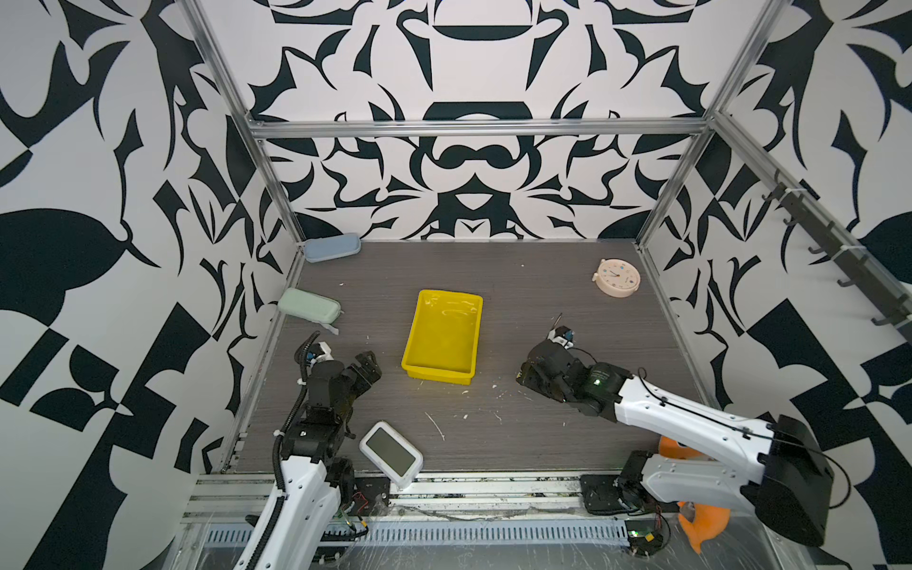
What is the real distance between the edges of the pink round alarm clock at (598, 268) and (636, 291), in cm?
12.8
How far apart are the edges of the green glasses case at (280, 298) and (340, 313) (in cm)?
18.8
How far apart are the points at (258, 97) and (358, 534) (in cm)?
102.9
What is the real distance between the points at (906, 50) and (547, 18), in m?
0.58
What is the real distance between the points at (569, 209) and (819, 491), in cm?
89.9
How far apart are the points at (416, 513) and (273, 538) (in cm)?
34.2
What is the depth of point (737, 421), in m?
0.46
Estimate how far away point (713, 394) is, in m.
0.94
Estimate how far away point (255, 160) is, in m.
1.01
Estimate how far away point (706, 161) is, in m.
0.99
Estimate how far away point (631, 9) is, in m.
0.77
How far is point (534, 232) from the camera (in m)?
1.27
